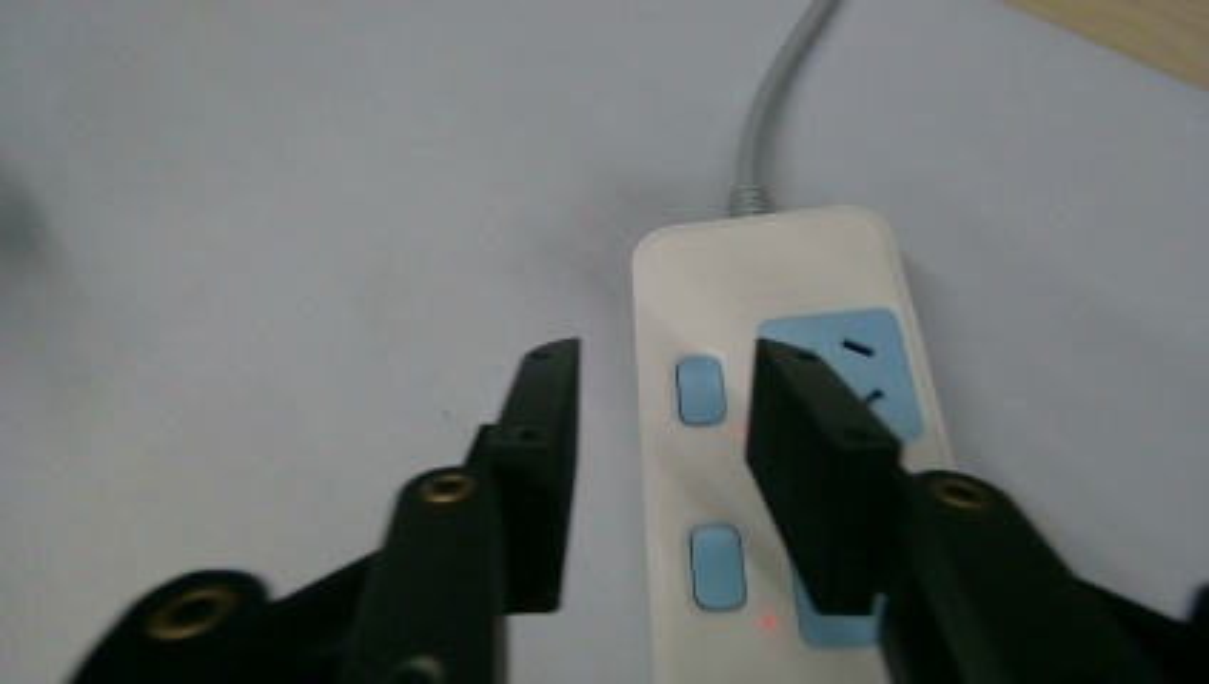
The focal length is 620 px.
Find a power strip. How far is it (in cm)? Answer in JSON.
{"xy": [791, 277], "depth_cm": 16.2}
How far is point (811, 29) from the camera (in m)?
0.23
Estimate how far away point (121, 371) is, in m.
0.23
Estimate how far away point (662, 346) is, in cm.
16.1
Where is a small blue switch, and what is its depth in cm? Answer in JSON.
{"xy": [717, 545], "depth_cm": 13.8}
